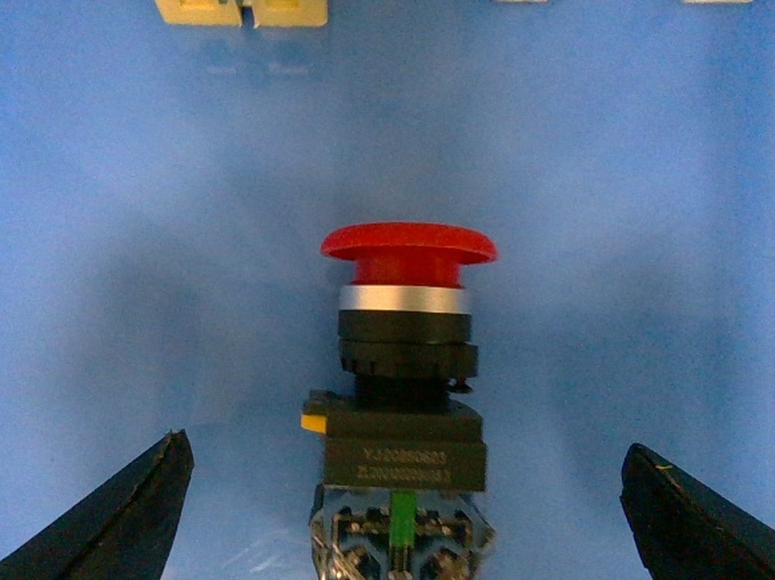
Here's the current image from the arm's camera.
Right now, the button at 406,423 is 0.005 m from the gripper tips.
